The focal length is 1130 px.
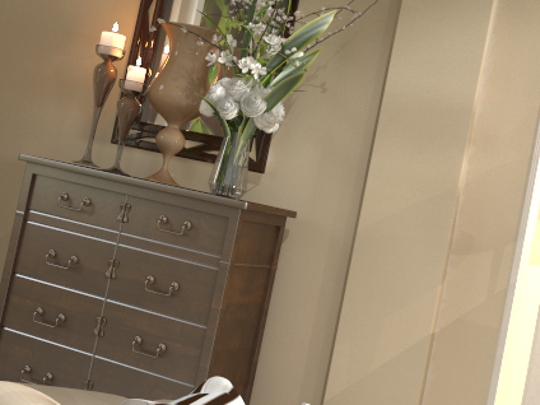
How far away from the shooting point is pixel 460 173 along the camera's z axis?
3518mm

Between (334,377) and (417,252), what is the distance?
47 cm

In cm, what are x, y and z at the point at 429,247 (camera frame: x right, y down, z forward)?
(48, 13, 354)

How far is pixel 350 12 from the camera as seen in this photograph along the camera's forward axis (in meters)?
3.74

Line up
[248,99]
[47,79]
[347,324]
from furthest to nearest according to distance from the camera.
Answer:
[47,79], [347,324], [248,99]

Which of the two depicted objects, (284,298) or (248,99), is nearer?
(248,99)

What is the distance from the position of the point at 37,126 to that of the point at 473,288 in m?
1.69

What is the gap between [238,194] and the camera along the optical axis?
3.45 meters

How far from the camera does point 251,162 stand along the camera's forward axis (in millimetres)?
3796

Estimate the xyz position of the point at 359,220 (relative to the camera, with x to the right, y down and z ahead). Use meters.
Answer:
(0.28, 0.05, 3.62)

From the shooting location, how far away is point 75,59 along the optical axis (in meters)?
4.12

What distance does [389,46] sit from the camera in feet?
12.1

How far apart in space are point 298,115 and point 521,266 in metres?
0.85

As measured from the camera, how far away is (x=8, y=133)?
4.21m

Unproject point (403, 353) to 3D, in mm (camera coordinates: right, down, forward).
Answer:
(398, 452, 3545)

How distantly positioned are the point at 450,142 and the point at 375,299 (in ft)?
1.77

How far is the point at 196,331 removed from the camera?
3.38 meters

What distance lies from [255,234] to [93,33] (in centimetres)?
111

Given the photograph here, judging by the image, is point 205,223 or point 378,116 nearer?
point 205,223

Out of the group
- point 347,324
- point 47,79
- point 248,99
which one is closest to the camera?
point 248,99

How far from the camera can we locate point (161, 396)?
3410mm

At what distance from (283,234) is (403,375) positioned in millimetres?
568

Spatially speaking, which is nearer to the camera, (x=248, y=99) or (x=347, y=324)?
(x=248, y=99)
